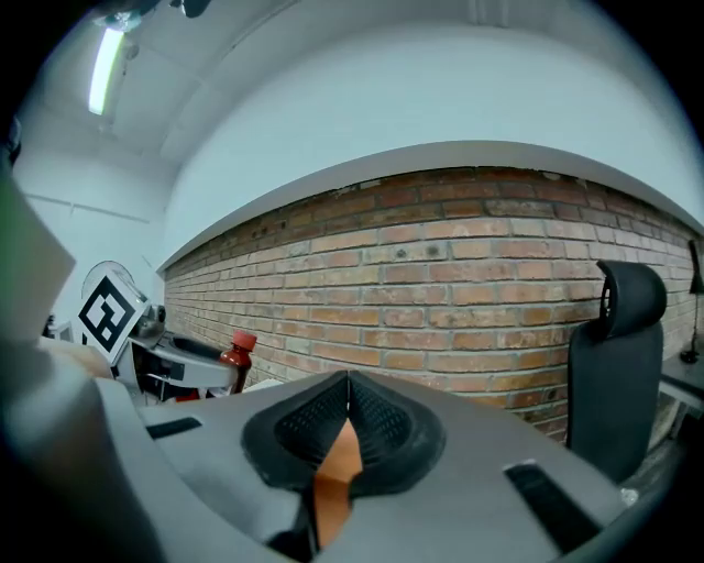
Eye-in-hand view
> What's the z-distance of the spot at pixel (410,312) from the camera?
The spot at pixel (410,312) sits about 0.413 metres away.
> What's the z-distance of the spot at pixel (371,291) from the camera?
The spot at pixel (371,291) sits about 0.457 metres away.
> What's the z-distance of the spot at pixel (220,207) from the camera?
The spot at pixel (220,207) sits about 0.595 metres away.
